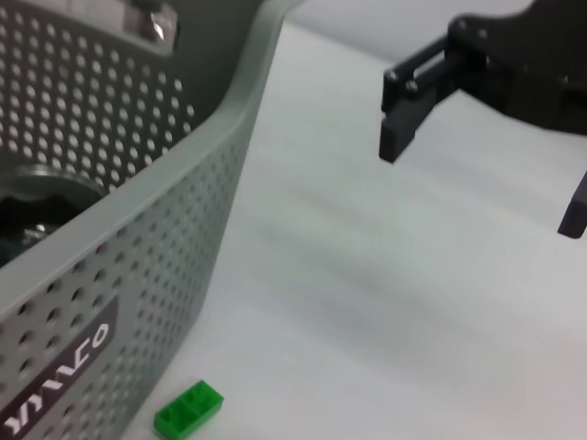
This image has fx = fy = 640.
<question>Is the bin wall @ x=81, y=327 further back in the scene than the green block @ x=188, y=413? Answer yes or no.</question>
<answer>No</answer>
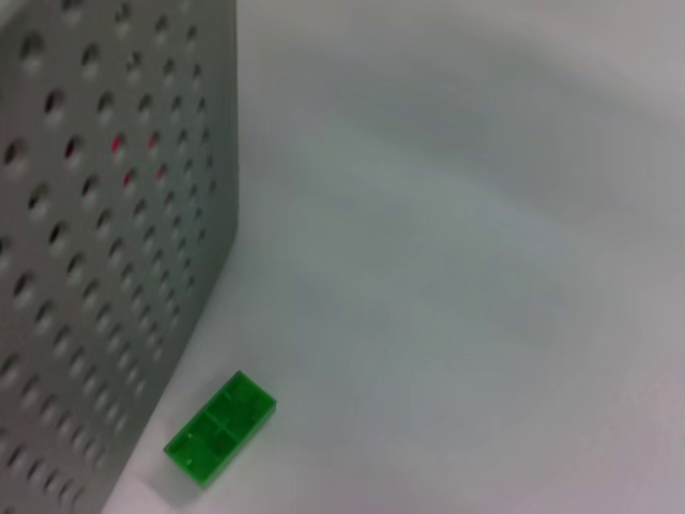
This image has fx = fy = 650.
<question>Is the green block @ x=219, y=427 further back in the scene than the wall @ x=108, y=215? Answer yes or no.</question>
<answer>Yes</answer>
